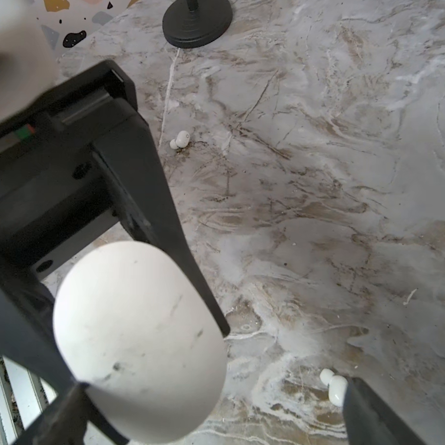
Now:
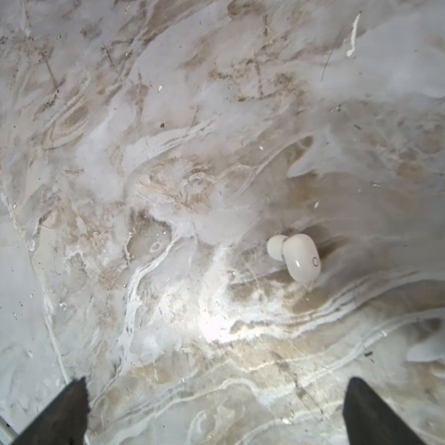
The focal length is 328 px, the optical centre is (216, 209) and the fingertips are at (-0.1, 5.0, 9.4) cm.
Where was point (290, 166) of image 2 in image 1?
[350, 337]
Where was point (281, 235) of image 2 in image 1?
[330, 370]
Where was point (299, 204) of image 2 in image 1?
[346, 360]
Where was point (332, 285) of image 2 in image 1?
[342, 416]
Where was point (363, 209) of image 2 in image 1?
[380, 385]
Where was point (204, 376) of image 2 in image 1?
[239, 425]
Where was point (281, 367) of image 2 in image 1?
out of view
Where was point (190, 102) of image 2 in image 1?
[308, 264]
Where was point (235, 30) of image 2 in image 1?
[351, 248]
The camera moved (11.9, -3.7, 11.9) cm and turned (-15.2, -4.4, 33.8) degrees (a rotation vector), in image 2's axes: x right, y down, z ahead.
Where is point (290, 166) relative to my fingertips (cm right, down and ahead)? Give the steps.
Same point in image 1: (350, 337)
Lens distortion: small
Without the rotation = (350, 337) rotated by (15.2, 4.4, -33.8) degrees = (399, 150)
Shift in x = 399 − 290 = 109 px
Pixels from centre = 399 − 216 = 183 px
Depth = (focal length × move right − pixels from centre × move ahead) ÷ shift = (328 × 11.9 − 183 × 11.9) ÷ 109 = (3903.2 − 2177.7) ÷ 109 = 1725.5 ÷ 109 = 15.8 cm
Right of the camera ≈ 3.6 cm
Down from the camera ≈ -1.9 cm
Offset = (right, down, depth) − fingertips = (3.6, -1.9, 15.8) − (-0.1, 5.0, 9.4) = (3.7, -6.9, 6.4) cm
Would closing now pinch that exact spot? no
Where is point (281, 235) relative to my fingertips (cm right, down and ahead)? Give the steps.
Same point in image 1: (330, 370)
Lens distortion: small
Without the rotation = (330, 370) rotated by (15.2, 4.4, -33.8) degrees = (395, 188)
Shift in x = 395 − 281 = 114 px
Pixels from centre = 395 − 216 = 179 px
Depth = (focal length × move right − pixels from centre × move ahead) ÷ shift = (328 × 11.9 − 179 × 11.9) ÷ 114 = (3903.2 − 2130.1) ÷ 114 = 1773.1 ÷ 114 = 15.6 cm
Right of the camera = (x − centre x) × depth ÷ focal length = (281 − 216) × 15.6 ÷ 328 = 3.1 cm
Down from the camera = (y − centre y) × depth ÷ focal length = (235 − 209) × 15.6 ÷ 328 = 1.2 cm
Offset = (right, down, depth) − fingertips = (3.1, 1.2, 15.6) − (-0.1, 5.0, 9.4) = (3.2, -3.8, 6.2) cm
Would closing now pinch that exact spot? no
